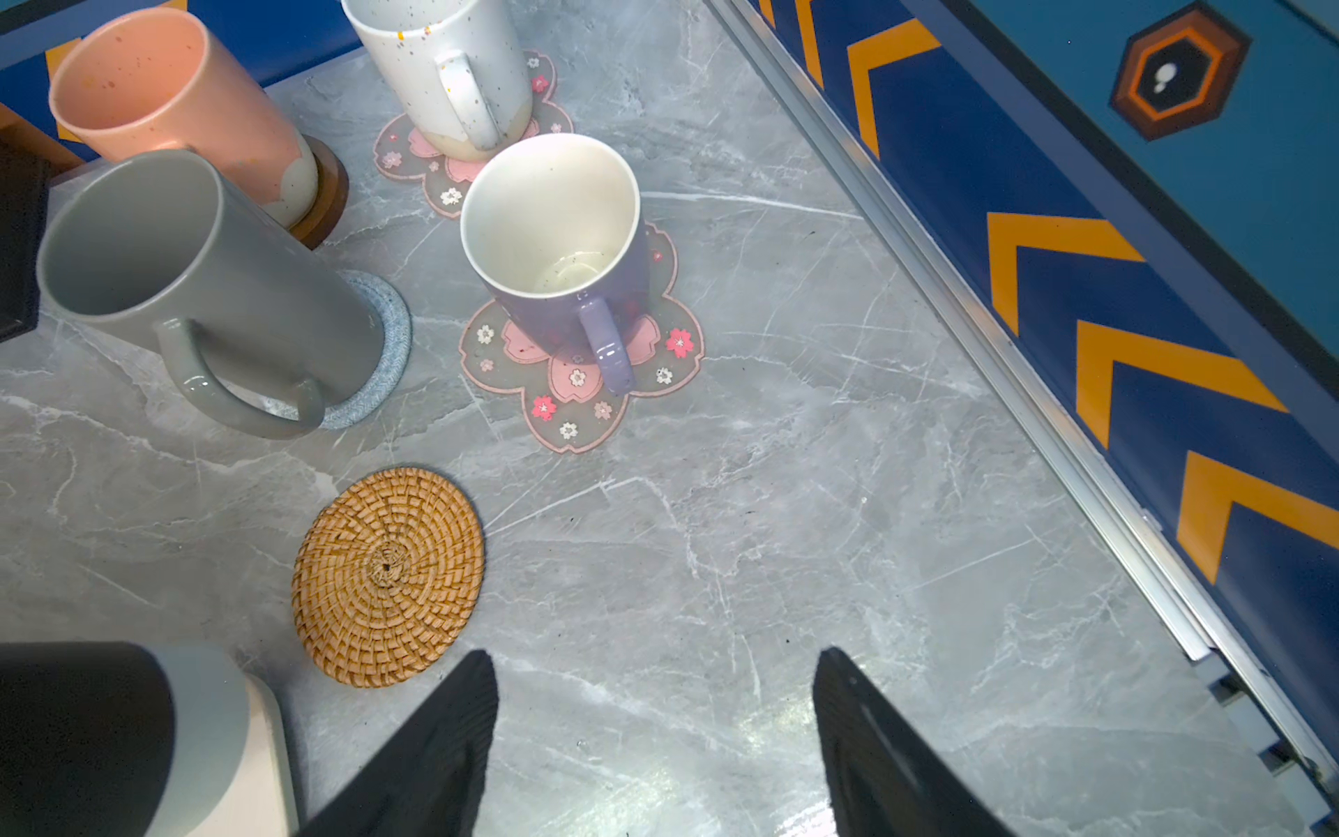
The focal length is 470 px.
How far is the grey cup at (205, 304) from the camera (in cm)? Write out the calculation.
True size: about 7.4 cm
Edges: (162, 355), (276, 223)
Apparent size = sqrt((276 - 162)^2 + (355 - 223)^2) = 174 px
Depth = focal length * true size / apparent size = 470 * 7.4 / 174 = 20.0 cm
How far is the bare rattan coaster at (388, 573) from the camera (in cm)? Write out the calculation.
True size: about 10.7 cm
Edges: (322, 511), (453, 642)
Apparent size = sqrt((453 - 322)^2 + (642 - 511)^2) = 185 px
Depth = focal length * true size / apparent size = 470 * 10.7 / 185 = 27.2 cm
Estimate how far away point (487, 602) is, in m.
0.256
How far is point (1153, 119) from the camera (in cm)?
21.0
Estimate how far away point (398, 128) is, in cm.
36.8
